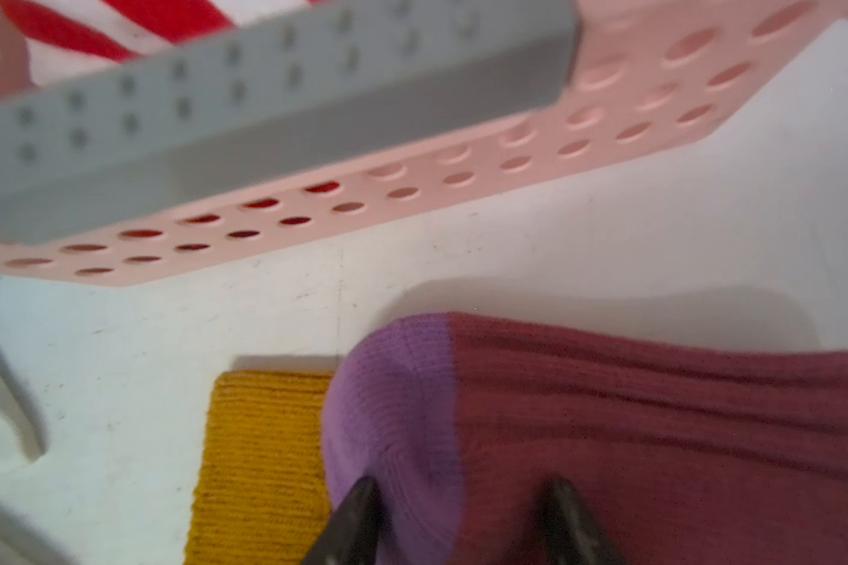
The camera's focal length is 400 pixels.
1. What translation, sideways and vertical only, points the jaws at the pink basket located at [658, 80]?
Right: 0.037 m, up: 0.084 m.
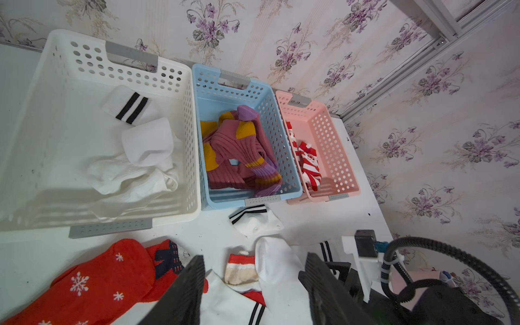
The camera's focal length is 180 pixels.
2. What translation, sideways and vertical only, points the jaws at the blue basket located at [217, 98]?
Left: 0.103 m, up: 0.006 m.
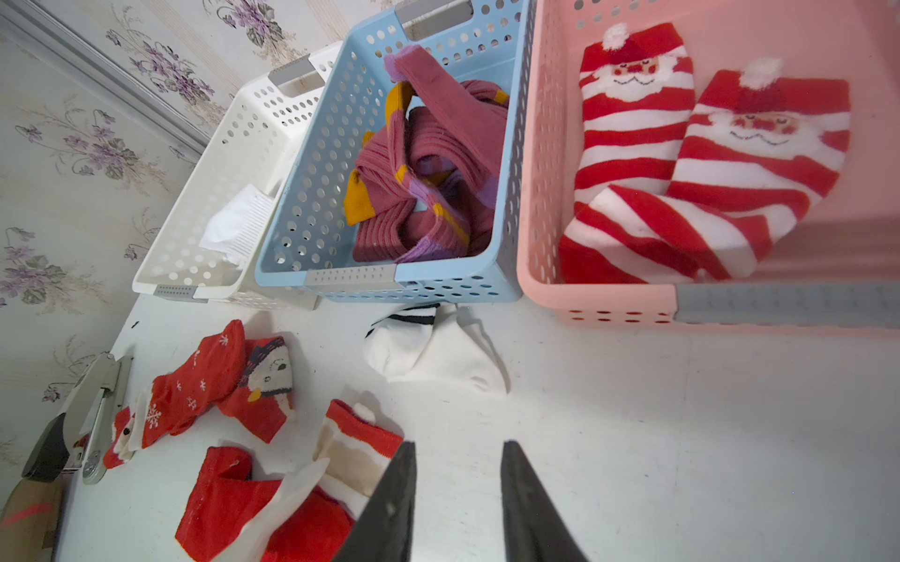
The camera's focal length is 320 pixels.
3. What translation, sideways and vertical only, points the jaws at the blue basket located at [483, 49]?
Right: 0.030 m, up: 0.144 m.
